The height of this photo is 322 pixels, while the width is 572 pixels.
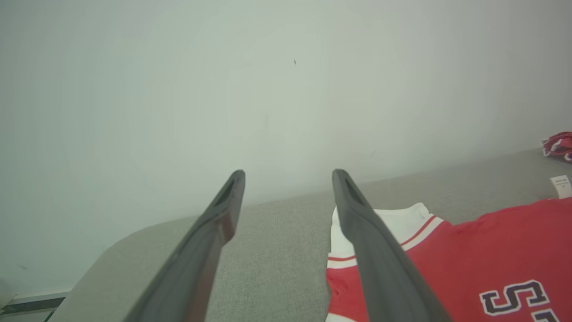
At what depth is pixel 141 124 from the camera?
50.0cm

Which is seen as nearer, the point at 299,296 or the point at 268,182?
the point at 299,296

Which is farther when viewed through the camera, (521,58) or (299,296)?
(521,58)

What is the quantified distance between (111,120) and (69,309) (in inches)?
15.26

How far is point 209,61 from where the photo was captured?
0.469 metres

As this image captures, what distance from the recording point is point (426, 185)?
40.4cm

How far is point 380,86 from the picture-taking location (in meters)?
0.533

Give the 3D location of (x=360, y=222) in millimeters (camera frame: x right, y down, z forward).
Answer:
(28, 20, 82)

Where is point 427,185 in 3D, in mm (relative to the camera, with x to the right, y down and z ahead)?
(265, 29, 403)

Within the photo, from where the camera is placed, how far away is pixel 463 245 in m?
0.260

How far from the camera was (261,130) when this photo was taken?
0.540 m

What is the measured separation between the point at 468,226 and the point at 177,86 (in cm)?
58.9

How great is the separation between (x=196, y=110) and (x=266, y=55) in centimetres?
20.3

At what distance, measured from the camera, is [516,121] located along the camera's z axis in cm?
61.6

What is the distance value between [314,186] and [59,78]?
0.648m

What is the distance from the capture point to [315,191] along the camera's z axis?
0.622 meters

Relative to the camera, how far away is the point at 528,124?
625mm

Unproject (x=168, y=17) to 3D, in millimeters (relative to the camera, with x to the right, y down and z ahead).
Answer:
(-240, -312, 428)

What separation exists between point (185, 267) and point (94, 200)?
26.95 inches

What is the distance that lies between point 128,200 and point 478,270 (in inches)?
28.15

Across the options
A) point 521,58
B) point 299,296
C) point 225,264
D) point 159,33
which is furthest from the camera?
point 521,58

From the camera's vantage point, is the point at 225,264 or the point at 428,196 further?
the point at 428,196

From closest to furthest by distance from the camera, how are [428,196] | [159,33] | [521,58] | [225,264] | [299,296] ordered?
[299,296]
[225,264]
[428,196]
[159,33]
[521,58]
